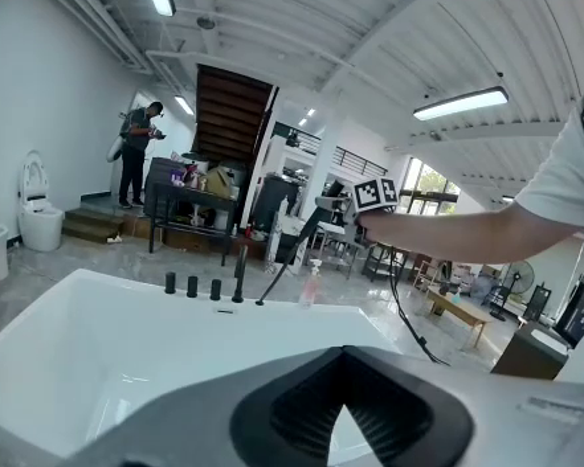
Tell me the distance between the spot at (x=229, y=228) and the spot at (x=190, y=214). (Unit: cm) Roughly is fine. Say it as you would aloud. Eighty-seven centimetres
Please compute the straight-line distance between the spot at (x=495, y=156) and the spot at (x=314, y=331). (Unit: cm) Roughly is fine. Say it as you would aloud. Four hundred three centimetres
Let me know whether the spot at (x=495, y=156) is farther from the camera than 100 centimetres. Yes
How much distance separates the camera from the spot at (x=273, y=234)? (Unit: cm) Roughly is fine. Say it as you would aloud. Two hundred seventy-two centimetres
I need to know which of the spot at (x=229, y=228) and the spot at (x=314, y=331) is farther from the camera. The spot at (x=229, y=228)
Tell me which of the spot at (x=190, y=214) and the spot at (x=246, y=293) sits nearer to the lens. The spot at (x=246, y=293)
